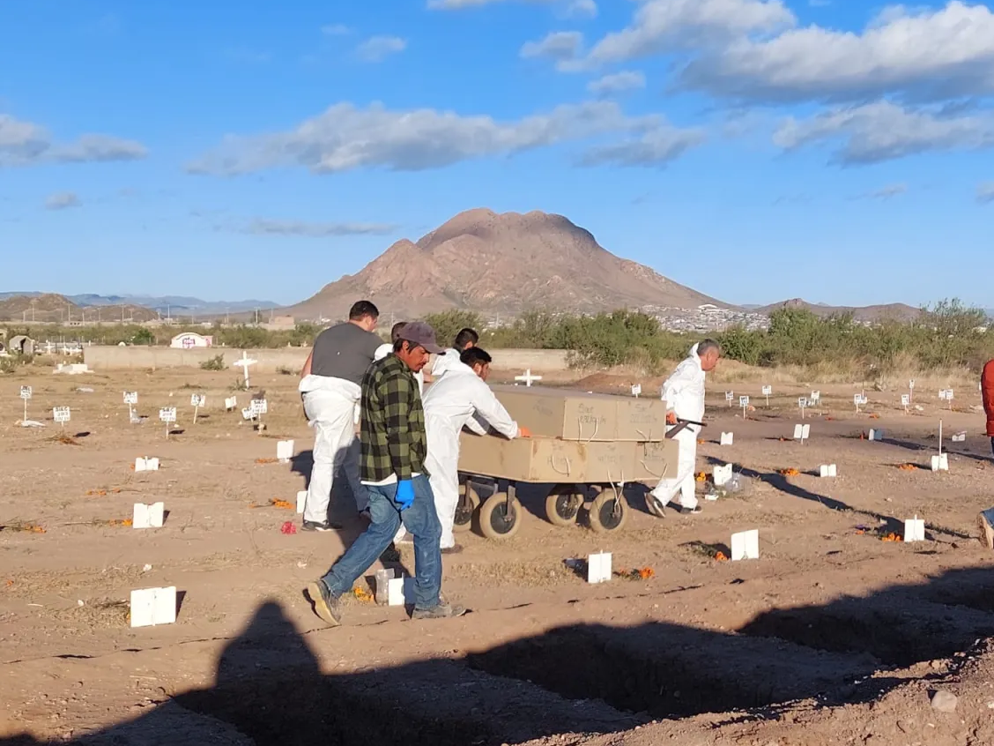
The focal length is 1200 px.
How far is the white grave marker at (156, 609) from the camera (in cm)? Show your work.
Edges: (129, 606), (177, 606)
Real span parallel to the image plane ≈ 32.4 cm
Apparent span = 177 − 129 = 48 px
Depth = focal length × real span / apparent span = 1200 × 32.4 / 48 = 810.0 cm
